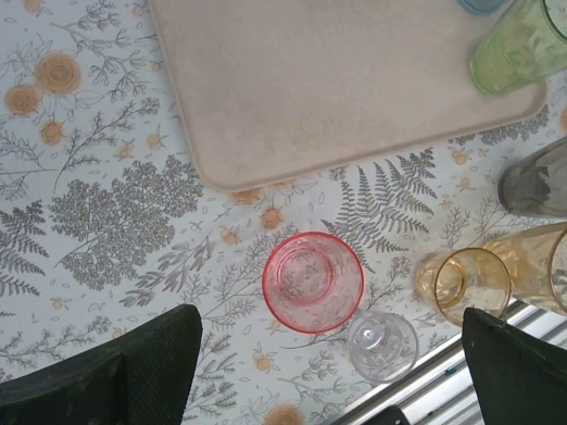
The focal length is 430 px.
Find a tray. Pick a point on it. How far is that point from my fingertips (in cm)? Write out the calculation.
Where the fingertips would meet: pixel (329, 315), depth ≈ 14.9 cm
Tray: pixel (292, 87), depth ≈ 42.7 cm
Ahead = object depth − fingertip depth = 42.7 − 14.9 = 27.8 cm
Right of the fingertips ≈ -3.5 cm
Down from the fingertips ≈ -19.4 cm
Distance = √(ahead² + right² + down²) = √(27.8² + (-3.5)² + (-19.4)²) = 34.1 cm
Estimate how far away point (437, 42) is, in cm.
44.6
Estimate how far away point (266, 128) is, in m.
0.425
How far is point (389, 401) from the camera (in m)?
0.455
